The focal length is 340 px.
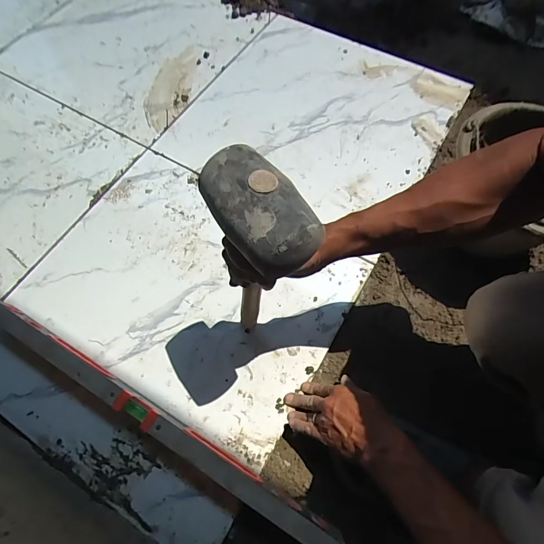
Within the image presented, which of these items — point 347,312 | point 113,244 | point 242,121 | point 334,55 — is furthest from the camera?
point 334,55

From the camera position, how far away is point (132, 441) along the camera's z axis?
0.487m

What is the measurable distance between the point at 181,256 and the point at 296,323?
23.0cm

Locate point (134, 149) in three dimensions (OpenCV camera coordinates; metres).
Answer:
(-0.277, -0.246, 0.693)

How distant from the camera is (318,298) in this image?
564 millimetres

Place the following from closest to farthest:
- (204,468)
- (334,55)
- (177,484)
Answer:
(204,468)
(177,484)
(334,55)

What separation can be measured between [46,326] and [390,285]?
0.566m

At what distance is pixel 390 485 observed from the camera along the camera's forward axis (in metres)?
0.334

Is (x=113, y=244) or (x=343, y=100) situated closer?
(x=113, y=244)

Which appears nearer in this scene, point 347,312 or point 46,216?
point 347,312

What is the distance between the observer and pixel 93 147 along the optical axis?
27.37 inches

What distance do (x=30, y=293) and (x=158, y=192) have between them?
27.3cm

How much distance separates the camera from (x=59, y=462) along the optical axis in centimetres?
47.8

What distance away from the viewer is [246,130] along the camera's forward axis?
69.6 centimetres

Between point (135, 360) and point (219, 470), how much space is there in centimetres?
20.9

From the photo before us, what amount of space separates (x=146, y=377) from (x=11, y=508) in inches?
8.35

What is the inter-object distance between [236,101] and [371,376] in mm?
610

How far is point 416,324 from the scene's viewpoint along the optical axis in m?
0.553

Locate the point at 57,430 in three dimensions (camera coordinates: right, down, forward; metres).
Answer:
(-0.308, 0.227, 0.494)

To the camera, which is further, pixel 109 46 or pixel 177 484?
pixel 109 46

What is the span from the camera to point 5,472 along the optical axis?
37.2 cm

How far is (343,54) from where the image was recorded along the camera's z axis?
801 millimetres

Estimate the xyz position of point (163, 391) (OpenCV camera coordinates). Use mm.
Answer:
(-161, 177, 511)
